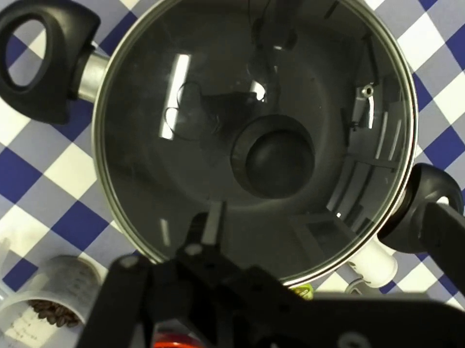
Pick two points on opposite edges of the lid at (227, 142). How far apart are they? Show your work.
Real span ≈ 24.3 cm
Endpoints: (95, 142), (412, 142)
Span in the image = 412 - 95 = 317 px
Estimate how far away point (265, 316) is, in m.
0.08
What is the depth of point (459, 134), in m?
0.42
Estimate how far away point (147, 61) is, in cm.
27.7
